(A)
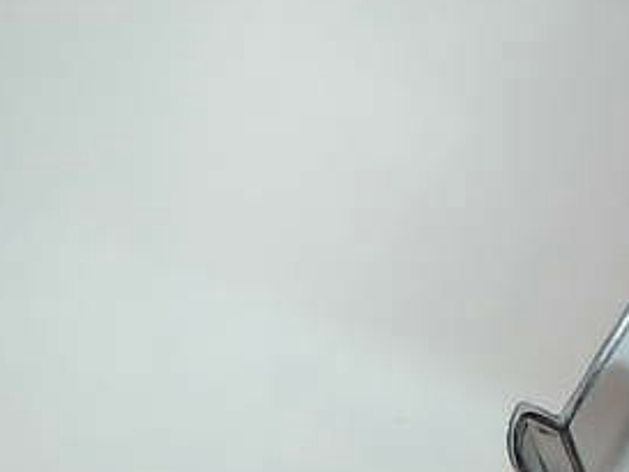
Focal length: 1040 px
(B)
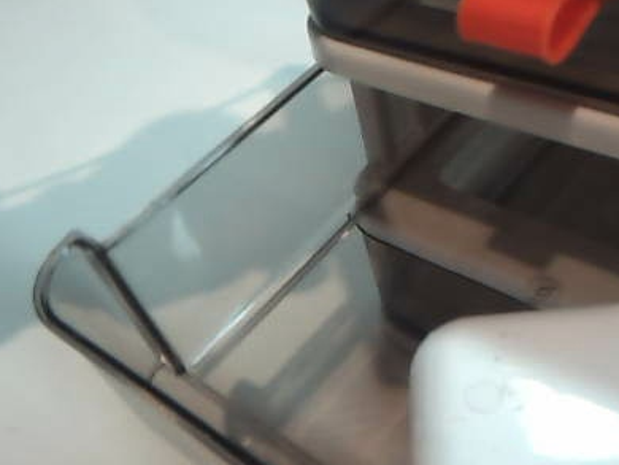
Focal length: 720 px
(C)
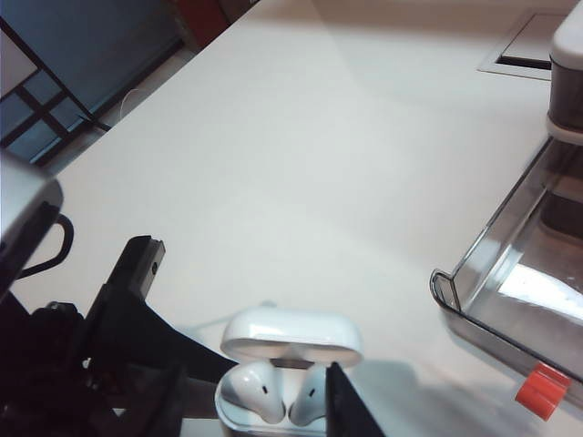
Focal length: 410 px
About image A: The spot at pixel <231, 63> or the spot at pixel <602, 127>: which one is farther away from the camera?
The spot at pixel <231, 63> is further away.
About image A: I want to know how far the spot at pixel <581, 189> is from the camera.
That's 36.8 cm.
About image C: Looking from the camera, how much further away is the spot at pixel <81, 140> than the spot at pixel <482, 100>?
Depth difference is 212.2 cm.
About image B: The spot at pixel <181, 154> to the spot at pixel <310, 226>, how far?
My estimate is 8.4 cm.
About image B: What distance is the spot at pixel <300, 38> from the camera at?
The camera is 37.7 cm from the spot at pixel <300, 38>.
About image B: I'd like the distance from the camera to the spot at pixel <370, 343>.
22.7 cm, roughly.
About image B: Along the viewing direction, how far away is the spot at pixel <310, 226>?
The camera is 27.4 cm from the spot at pixel <310, 226>.
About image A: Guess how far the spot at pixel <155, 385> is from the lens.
Somewhere near 37.4 cm.
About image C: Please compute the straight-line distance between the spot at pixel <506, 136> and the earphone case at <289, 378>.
That's roughly 34.6 cm.
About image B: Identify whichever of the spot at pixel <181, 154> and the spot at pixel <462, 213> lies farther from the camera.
The spot at pixel <181, 154> lies farther out.
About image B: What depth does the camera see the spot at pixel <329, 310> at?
Around 24.1 cm.
